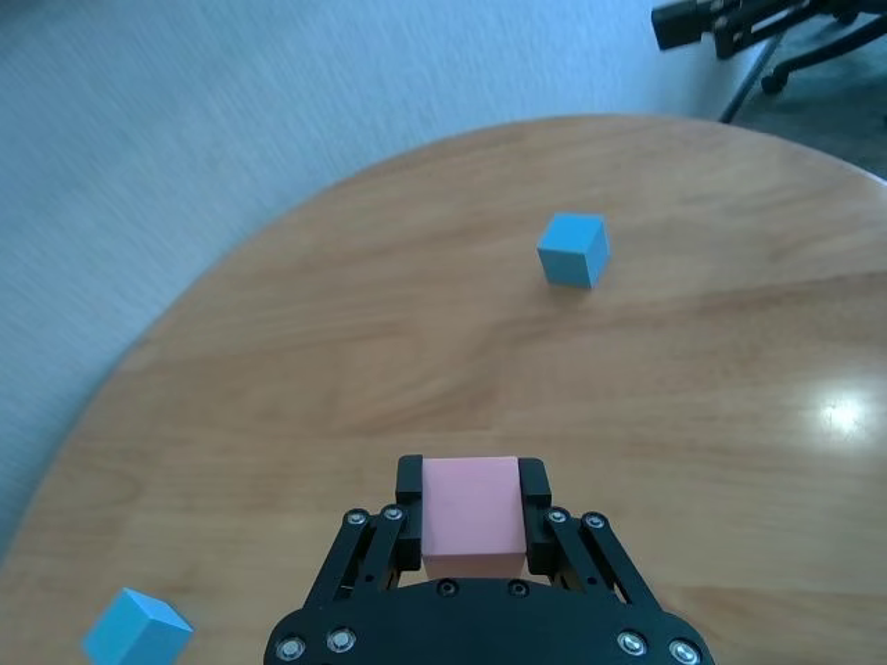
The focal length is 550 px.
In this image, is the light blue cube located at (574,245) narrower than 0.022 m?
Nope.

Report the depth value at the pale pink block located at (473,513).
0.155 m.

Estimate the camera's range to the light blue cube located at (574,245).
0.308 m.

